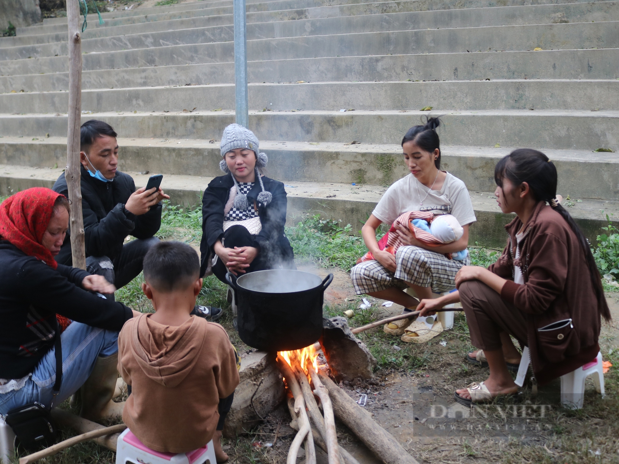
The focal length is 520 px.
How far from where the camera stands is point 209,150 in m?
7.04

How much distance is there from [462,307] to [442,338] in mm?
714

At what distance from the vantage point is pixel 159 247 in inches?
89.1

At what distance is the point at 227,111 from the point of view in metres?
7.91

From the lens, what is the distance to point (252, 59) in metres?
8.76

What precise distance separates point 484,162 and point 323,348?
3182 millimetres

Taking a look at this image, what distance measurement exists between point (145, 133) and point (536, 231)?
22.4ft

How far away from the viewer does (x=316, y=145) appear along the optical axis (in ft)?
22.1

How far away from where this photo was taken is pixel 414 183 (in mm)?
3731

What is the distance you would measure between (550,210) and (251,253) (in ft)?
6.42

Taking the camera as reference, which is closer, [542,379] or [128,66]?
[542,379]

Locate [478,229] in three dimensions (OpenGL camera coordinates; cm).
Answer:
(165, 3, -506)

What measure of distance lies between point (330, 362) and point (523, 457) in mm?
1222

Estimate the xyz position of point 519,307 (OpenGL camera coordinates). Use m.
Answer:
(1.07, -0.39, -2.64)

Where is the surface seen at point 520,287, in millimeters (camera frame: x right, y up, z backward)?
(1075, -283, -2643)

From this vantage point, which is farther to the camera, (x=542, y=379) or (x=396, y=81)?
(x=396, y=81)

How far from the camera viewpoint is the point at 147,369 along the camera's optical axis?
2.14 meters

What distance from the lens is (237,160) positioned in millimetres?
3891

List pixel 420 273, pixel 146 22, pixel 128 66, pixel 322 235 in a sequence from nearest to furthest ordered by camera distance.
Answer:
1. pixel 420 273
2. pixel 322 235
3. pixel 128 66
4. pixel 146 22

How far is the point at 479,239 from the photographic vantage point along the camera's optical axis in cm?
509

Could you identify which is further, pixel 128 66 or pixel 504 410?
pixel 128 66

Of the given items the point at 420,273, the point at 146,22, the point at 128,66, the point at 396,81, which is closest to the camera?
the point at 420,273

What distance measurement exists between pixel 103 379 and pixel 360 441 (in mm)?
1402
